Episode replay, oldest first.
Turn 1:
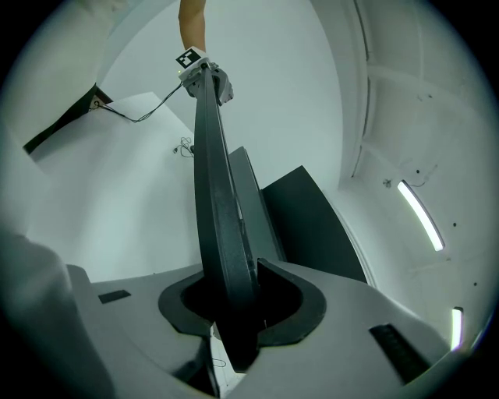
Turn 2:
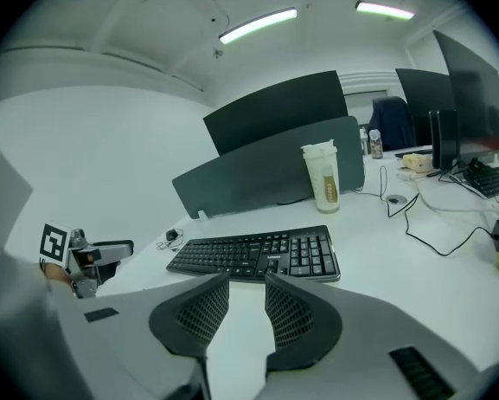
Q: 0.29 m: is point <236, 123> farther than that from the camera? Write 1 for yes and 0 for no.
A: 1
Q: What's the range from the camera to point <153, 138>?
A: 1.408 m.
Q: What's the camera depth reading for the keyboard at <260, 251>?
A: 0.281 m.
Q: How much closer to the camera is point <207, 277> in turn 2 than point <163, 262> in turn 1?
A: 0.161 m.
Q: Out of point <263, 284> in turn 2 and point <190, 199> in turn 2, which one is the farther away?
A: Point <190, 199> in turn 2.
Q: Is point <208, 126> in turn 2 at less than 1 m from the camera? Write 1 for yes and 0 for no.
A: 1
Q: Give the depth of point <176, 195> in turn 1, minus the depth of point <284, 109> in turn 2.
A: -0.076 m.
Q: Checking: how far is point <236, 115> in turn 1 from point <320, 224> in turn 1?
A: 1.411 m.
